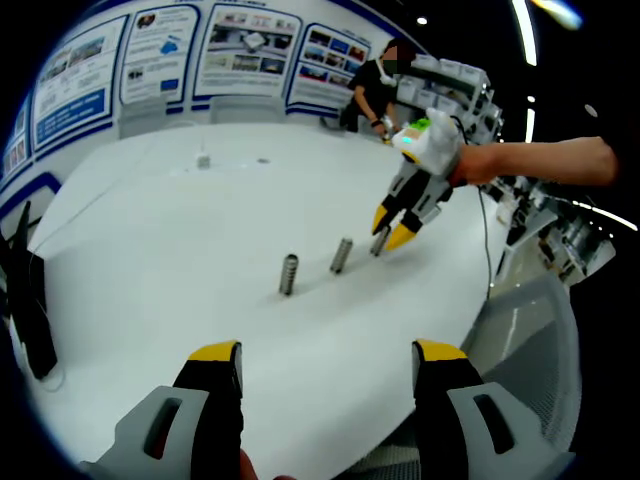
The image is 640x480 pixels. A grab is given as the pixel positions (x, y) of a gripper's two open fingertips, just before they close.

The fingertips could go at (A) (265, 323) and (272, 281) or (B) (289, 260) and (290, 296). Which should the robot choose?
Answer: B

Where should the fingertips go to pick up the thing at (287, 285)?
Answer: [[272, 274], [303, 280]]

